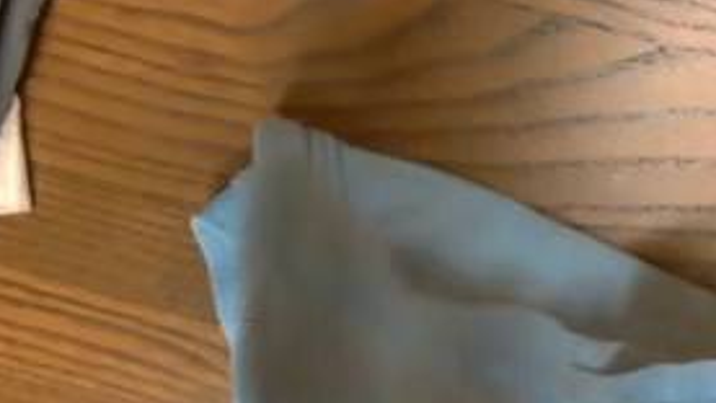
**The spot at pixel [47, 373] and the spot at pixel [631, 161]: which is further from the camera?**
Farther: the spot at pixel [47, 373]

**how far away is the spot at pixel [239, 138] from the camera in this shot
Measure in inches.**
Roughly 10.7 in.

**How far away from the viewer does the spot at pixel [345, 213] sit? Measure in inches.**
Roughly 10.2 in from the viewpoint.

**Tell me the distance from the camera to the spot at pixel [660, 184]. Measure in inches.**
Estimated at 9.9 in.

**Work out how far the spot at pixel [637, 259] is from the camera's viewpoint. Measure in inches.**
Roughly 10.0 in from the viewpoint.

